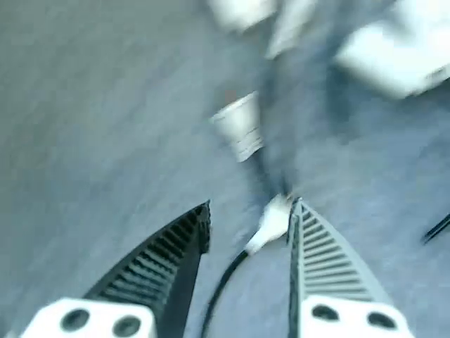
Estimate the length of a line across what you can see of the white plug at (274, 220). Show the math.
True size ≈ 4.8 cm
Endpoints: (261, 248), (287, 196)
Size in the image = sqrt((287 - 261)^2 + (248 - 196)^2) = 58 px
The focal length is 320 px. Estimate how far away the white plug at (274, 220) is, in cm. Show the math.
Depth = focal length * true size / size in the image = 320 * 4.8 / 58 = 26.5 cm
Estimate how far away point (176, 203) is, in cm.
26.9
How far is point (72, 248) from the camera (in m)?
0.295
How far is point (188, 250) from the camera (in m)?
0.108
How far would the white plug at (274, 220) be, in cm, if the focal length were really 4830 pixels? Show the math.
Depth = focal length * true size / size in the image = 4830 * 4.8 / 58 = 399.7 cm
